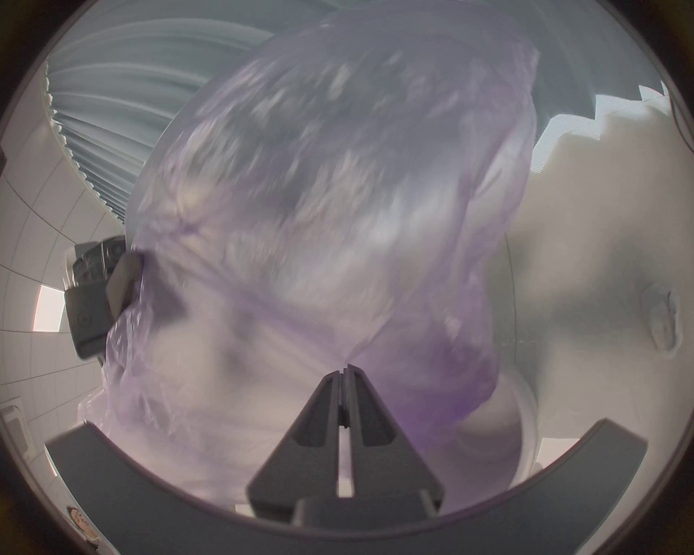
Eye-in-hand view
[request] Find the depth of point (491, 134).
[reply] The depth is 34.5 cm.
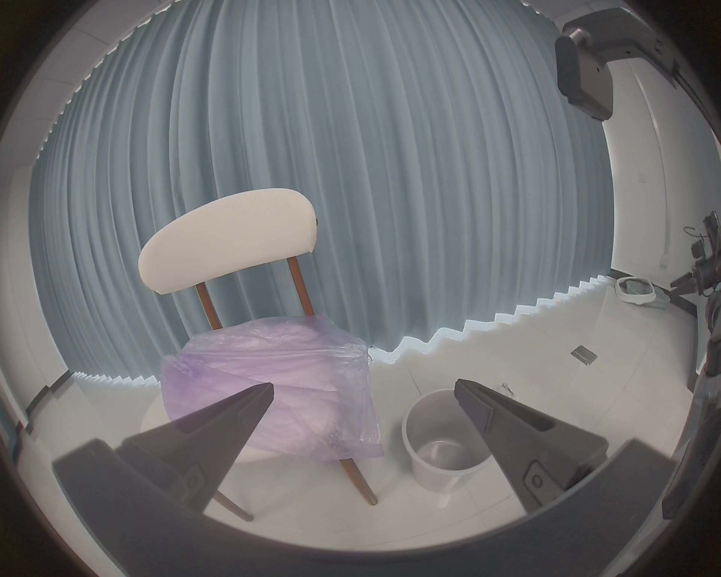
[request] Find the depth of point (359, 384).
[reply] The depth is 26.7 cm.
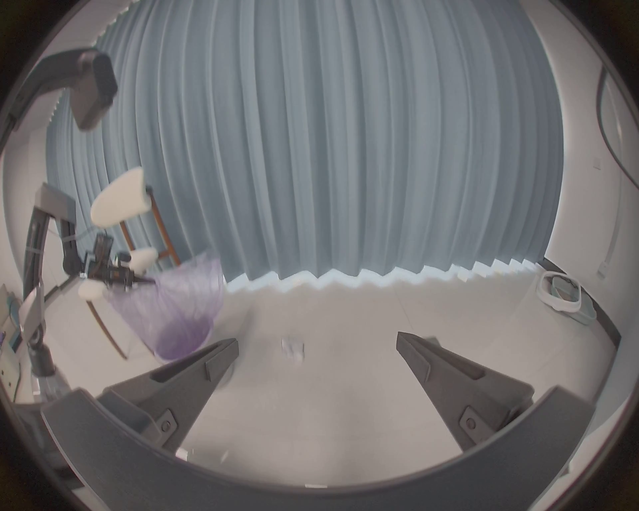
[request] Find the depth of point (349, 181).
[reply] The depth is 77.9 cm.
